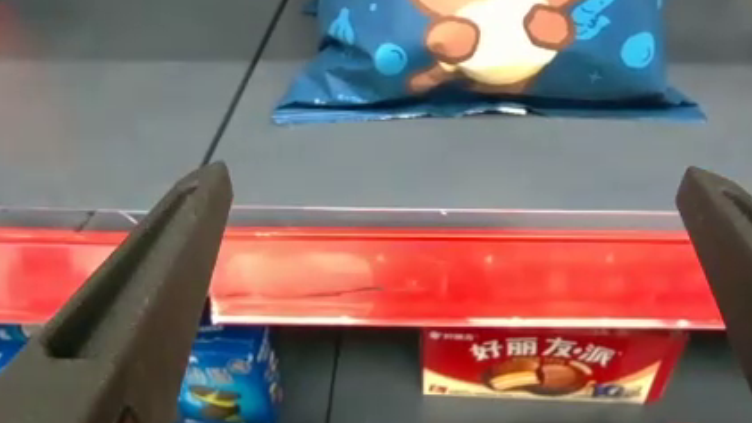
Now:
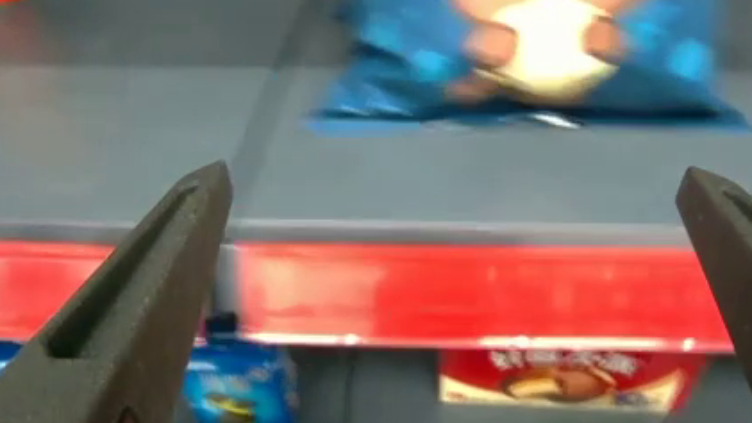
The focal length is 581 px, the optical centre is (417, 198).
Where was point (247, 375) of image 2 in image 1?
[229, 368]
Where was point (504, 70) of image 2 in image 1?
[463, 62]
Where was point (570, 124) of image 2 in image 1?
[529, 113]
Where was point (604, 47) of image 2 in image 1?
[558, 39]
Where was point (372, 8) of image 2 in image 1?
[339, 3]
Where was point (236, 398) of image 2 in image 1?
[219, 391]
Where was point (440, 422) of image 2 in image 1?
[421, 414]
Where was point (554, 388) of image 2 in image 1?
[535, 380]
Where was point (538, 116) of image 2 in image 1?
[498, 107]
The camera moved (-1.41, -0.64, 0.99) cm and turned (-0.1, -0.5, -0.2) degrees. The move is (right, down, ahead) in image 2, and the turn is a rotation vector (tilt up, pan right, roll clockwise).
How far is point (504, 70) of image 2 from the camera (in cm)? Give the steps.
In image 1: (463, 62)
Lens distortion: small
Without the rotation = (463, 62) rotated by (0.1, 0.5, 0.2) degrees = (469, 61)
Disparity in x = 469 - 504 = -35 px
Pixels from centre = 469 - 417 = 52 px
Depth = (focal length * move right - pixels from centre * move ahead) / disparity = (581 * (-1.41) - 52 * 0.99) / (-35) = (-819.21 - 51.48) / (-35) = -870.69 / (-35) = 24.9 cm
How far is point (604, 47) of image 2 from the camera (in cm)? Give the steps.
In image 1: (558, 39)
Lens distortion: small
Without the rotation = (558, 39) rotated by (0.1, 0.5, 0.2) degrees = (564, 38)
Disparity in x = 564 - 604 = -40 px
Pixels from centre = 564 - 417 = 147 px
Depth = (focal length * move right - pixels from centre * move ahead) / disparity = (581 * (-1.41) - 147 * 0.99) / (-40) = (-819.21 - 145.53) / (-40) = -964.74 / (-40) = 24.1 cm
